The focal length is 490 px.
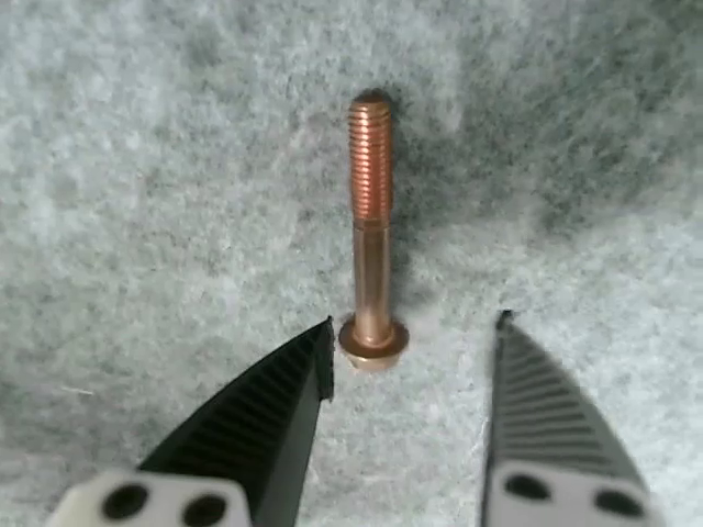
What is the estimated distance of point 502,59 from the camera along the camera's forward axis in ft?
0.363

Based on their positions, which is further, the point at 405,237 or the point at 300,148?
the point at 405,237

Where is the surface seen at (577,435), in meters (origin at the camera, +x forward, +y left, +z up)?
(0.087, -0.039, -0.030)

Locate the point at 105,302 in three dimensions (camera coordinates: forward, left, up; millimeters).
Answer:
(129, 64, -10)

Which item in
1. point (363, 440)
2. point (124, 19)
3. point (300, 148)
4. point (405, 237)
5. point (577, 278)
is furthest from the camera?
point (363, 440)

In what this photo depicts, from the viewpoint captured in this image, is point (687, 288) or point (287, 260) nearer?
point (287, 260)

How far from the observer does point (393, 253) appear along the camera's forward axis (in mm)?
137

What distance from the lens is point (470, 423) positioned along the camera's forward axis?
193 millimetres

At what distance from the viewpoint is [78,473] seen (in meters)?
0.166

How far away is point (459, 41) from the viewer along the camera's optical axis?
10.7cm

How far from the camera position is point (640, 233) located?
0.493 feet

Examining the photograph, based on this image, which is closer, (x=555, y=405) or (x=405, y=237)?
(x=555, y=405)

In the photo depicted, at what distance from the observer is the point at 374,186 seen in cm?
11.7

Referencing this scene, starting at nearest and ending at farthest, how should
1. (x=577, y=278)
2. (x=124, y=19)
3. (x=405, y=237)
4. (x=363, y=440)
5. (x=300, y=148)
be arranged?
1. (x=124, y=19)
2. (x=300, y=148)
3. (x=405, y=237)
4. (x=577, y=278)
5. (x=363, y=440)

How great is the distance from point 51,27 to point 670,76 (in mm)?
137

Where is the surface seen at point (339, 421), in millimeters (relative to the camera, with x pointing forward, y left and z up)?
(177, 4, -56)

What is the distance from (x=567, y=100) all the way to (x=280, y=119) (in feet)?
0.225

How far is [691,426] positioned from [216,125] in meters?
0.247

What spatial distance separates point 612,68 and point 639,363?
0.123 m

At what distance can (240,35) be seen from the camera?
9.8cm

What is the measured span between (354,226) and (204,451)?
0.063 meters

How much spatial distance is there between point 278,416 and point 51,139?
0.074 meters

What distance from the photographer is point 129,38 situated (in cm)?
9.5
